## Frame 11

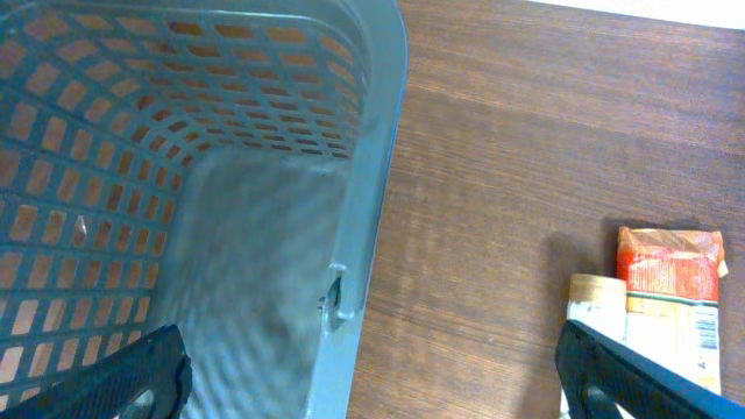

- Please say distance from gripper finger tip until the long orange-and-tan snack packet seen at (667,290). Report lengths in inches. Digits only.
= 15.1
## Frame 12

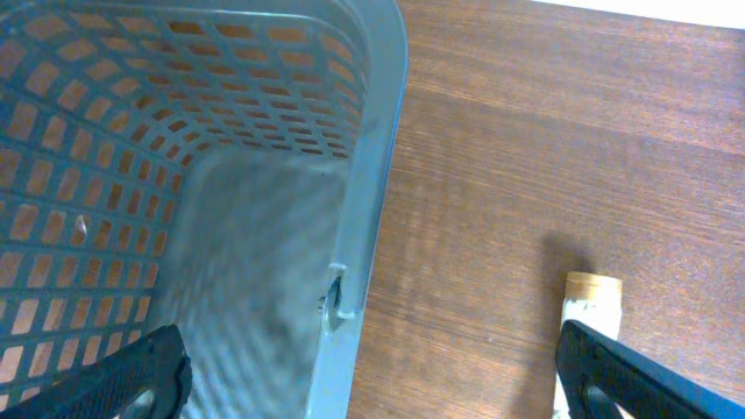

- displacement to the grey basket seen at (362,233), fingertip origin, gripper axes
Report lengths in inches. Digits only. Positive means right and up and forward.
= (-0.1, 0.0, 2.2)
